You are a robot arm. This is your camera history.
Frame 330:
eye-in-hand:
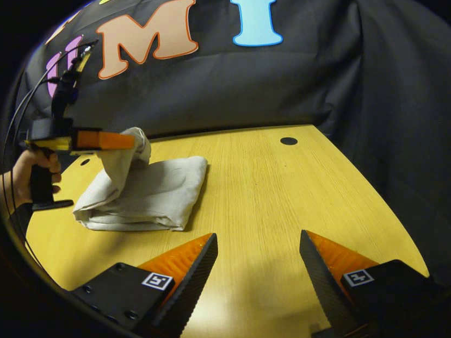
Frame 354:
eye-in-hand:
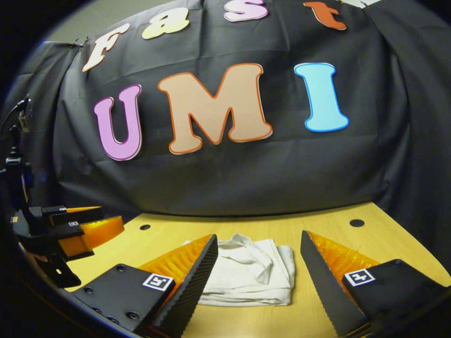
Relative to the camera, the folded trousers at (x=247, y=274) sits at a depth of 13.7in.
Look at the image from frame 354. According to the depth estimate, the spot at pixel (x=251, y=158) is 23.7in from the camera.
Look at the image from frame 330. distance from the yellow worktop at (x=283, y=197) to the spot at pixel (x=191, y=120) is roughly 17.7in
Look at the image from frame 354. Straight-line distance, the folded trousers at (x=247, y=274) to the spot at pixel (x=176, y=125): 23.0in.
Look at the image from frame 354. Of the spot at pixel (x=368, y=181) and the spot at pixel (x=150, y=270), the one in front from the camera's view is the spot at pixel (x=150, y=270).
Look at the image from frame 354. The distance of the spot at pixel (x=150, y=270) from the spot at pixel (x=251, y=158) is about 21.5in.
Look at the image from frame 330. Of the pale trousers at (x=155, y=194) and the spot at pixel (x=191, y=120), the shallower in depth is the pale trousers at (x=155, y=194).
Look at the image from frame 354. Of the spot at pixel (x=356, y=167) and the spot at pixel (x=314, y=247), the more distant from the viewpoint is the spot at pixel (x=356, y=167).
